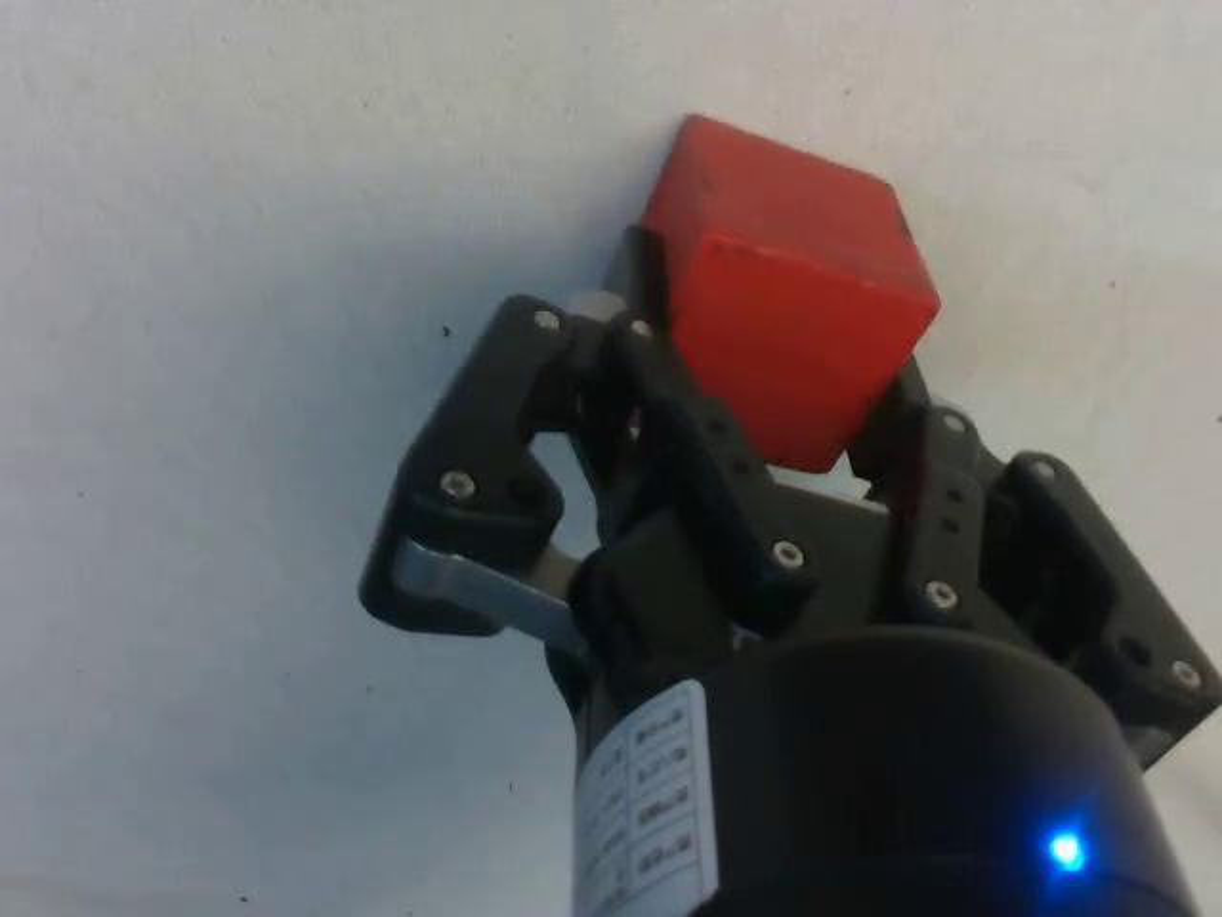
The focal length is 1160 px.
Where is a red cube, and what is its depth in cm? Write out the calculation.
Location: (804, 297)
Edges: (665, 248), (907, 357)
Size in pixels = √((907 - 665)² + (357 - 248)²) = 265 px
Physical size ≈ 5.2 cm
Depth = focal length × physical size / size in pixels = 1160 × 5.2 / 265 = 22.8 cm
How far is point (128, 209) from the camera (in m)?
0.26
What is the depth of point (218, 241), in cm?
26.4
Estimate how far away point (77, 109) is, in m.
0.24
